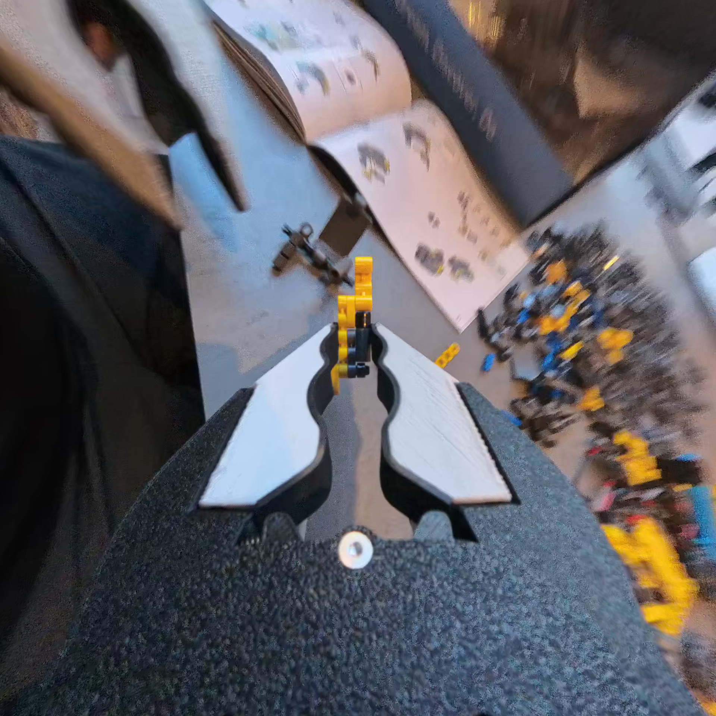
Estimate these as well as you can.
Q: I need to know which is nearer the camera, the grey table @ <248, 302> or the point at <483, 119>.
A: The grey table @ <248, 302>
Q: Straight-line distance, the point at <677, 392> to the grey table @ <248, 302>? Spell it out.
A: Forty-one centimetres
Q: What's the depth of the point at <19, 181> in this frame? Spell it out.
A: Twenty-four centimetres
Q: Now find how far the point at <483, 119> is from the point at <528, 219>. Spell it out.
A: Ten centimetres
Q: The point at <29, 475> or the point at <693, 495>, farther from camera?
A: The point at <693, 495>
Q: Check whether the distance from the camera to the point at <677, 392> is below 63 centimetres. Write 1 for yes and 0 for no.
A: 1
